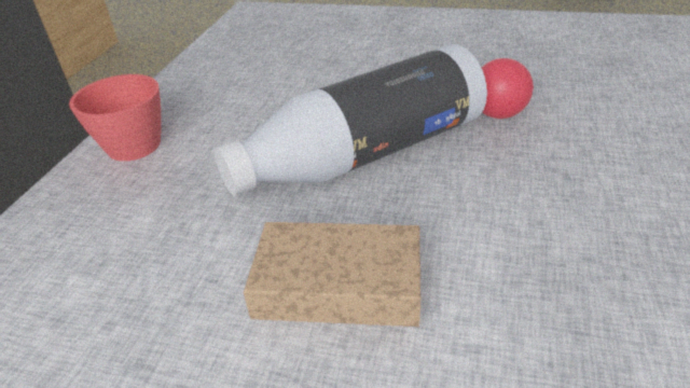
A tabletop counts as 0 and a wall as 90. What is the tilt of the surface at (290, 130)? 38°.
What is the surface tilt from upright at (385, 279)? 90°.
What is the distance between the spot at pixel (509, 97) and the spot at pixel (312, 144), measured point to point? 148 millimetres.
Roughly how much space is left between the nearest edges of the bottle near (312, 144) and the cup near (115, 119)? 72 millimetres.
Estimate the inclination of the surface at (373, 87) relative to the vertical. 71°.
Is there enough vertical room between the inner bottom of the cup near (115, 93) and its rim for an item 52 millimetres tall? No.
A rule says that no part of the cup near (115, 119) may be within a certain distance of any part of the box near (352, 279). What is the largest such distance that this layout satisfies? 132 millimetres.
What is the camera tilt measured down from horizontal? 39°.
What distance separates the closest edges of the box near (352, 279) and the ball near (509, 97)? 137 millimetres.
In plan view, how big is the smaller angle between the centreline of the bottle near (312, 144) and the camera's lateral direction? 32°.
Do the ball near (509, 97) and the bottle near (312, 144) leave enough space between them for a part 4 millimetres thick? Yes.
